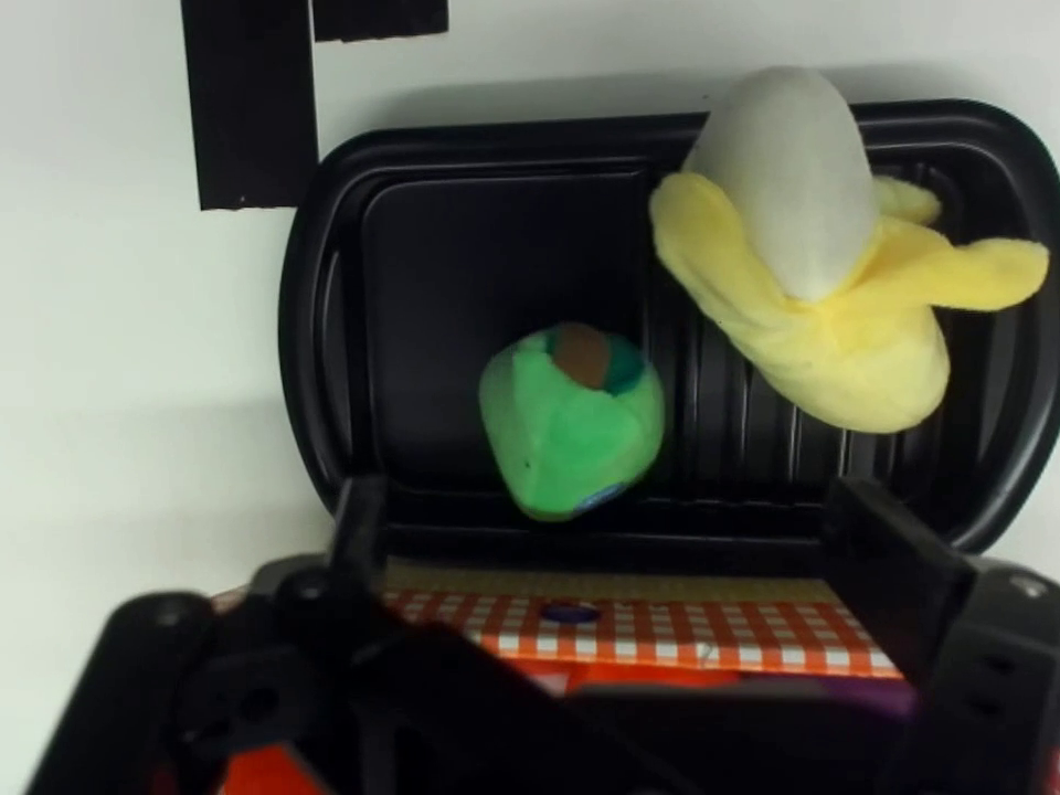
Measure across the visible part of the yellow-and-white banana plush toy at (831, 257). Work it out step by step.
Physical span: about 9.6 cm
Edges: (692, 150), (945, 346)
Span in pixels = sqrt((945 - 692)^2 + (346 - 150)^2) = 320 px
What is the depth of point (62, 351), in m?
0.342
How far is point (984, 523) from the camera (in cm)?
25.9
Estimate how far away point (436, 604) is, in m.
0.249
